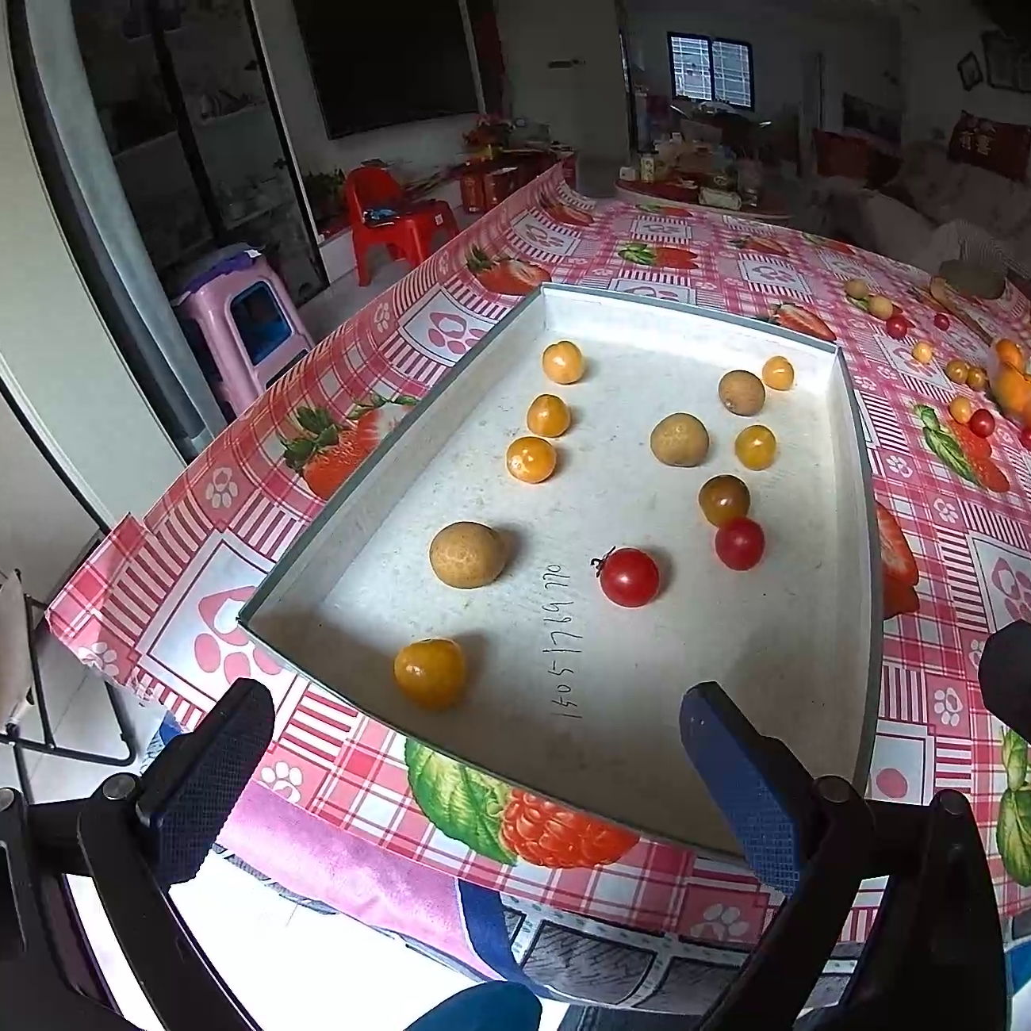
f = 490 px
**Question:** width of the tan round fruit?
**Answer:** The span of the tan round fruit from edge to edge is 2.9 centimeters.

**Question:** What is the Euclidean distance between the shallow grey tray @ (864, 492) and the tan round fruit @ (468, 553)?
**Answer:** The real-world distance between the shallow grey tray and the tan round fruit is approximately 17.1 centimeters.

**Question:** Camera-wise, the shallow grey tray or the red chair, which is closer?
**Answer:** Measured from the camera, the closer of the shallow grey tray and the red chair is the shallow grey tray.

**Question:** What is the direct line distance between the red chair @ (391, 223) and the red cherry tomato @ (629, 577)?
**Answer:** Taking depth into account, the red chair and the red cherry tomato are 202.8 centimeters apart.

